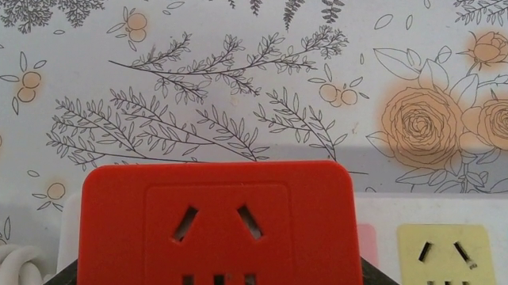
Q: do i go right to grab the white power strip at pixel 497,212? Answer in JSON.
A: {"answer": true}
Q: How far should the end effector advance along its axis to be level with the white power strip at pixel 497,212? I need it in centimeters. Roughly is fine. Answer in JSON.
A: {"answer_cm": 4}
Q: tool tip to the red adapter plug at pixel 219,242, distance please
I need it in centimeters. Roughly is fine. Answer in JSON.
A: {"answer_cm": 3}
